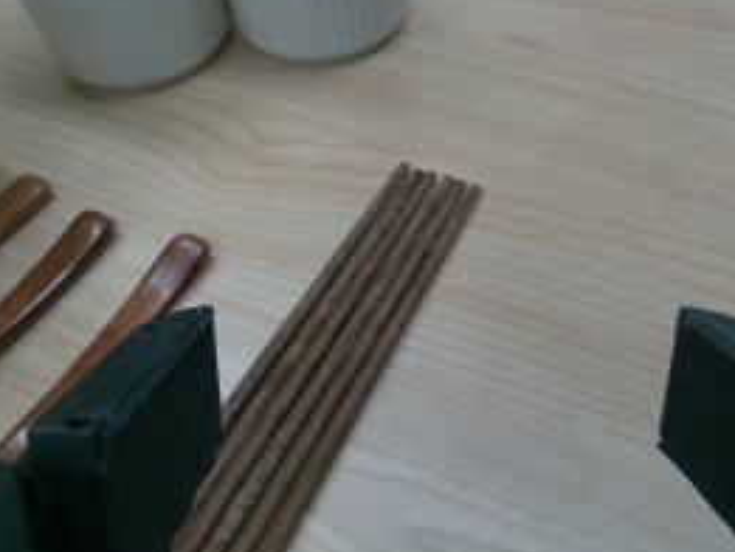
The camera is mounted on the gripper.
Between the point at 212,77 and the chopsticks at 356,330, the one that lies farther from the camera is the point at 212,77.
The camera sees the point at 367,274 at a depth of 20.6 centimetres.
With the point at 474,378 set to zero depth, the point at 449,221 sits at 3.6 centimetres.
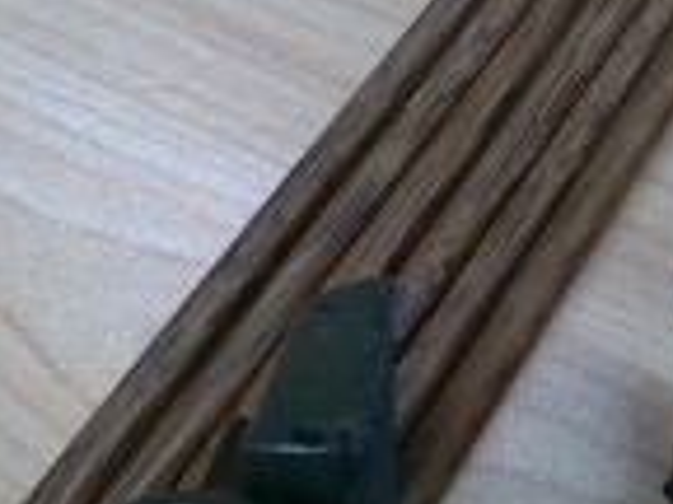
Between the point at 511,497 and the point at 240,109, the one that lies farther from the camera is the point at 240,109.
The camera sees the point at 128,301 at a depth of 12.9 centimetres.
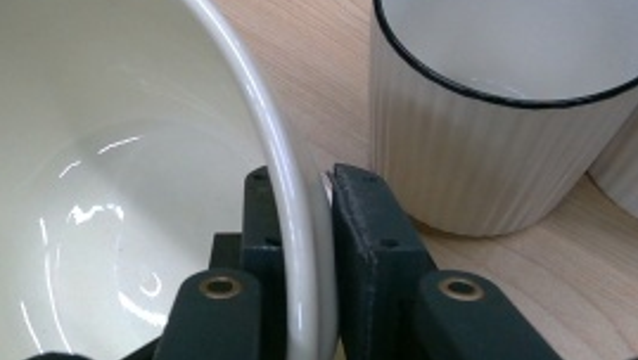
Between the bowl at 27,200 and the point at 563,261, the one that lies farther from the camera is the point at 563,261.
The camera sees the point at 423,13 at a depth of 20.1 centimetres.
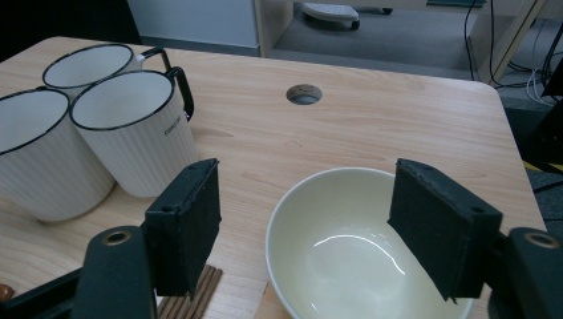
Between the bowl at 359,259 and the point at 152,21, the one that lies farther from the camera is the point at 152,21.
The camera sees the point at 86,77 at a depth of 31.9 centimetres.
